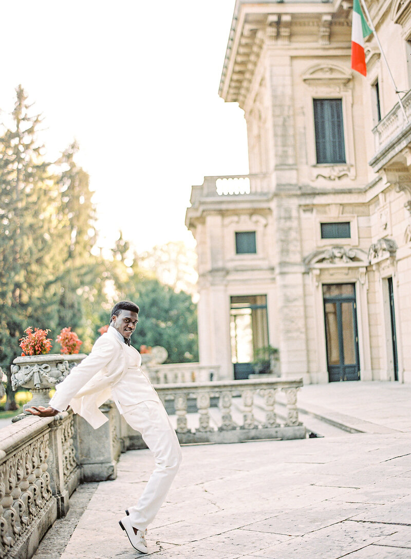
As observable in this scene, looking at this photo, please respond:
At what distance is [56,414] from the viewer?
436 cm

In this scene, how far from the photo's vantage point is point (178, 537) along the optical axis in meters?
4.59

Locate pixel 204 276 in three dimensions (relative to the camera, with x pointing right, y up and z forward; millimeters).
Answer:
(-49, 97, 24094)

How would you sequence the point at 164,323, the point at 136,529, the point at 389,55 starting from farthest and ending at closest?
the point at 164,323, the point at 389,55, the point at 136,529

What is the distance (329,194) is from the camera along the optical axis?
851 inches

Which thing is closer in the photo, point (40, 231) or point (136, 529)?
point (136, 529)

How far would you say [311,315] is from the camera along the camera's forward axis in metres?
21.3

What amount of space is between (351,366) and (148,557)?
57.7 feet

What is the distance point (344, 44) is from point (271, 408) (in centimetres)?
1597

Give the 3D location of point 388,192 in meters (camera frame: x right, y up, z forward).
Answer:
(5.33, 2.53, 18.58)

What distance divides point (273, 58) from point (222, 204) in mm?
5272

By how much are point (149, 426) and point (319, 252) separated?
57.5 feet

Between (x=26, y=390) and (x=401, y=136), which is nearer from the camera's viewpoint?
(x=401, y=136)

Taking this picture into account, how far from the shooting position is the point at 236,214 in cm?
2306

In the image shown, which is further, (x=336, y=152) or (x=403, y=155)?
(x=336, y=152)

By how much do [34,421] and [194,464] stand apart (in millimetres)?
3379

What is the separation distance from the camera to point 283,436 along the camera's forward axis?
9.92m

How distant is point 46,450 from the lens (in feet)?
17.8

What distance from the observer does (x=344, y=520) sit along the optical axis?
175 inches

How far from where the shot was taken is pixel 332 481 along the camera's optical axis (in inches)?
230

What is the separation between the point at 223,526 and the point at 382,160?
39.8 feet

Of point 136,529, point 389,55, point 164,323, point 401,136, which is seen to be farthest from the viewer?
point 164,323

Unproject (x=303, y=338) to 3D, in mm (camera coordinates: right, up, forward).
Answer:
(3240, -1939, 21078)
